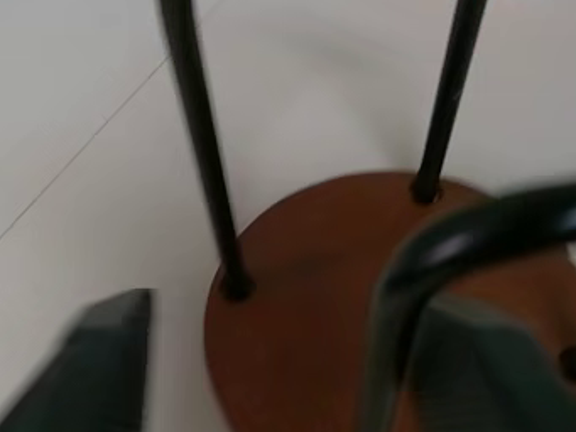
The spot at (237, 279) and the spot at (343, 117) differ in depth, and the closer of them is the spot at (237, 279).
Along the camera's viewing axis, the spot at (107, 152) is 24.6cm out.
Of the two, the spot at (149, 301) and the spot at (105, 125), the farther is the spot at (105, 125).
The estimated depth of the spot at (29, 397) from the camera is 7.0cm.
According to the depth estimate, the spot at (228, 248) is 17.4cm from the camera.
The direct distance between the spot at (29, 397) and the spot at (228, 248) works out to 10.6cm.
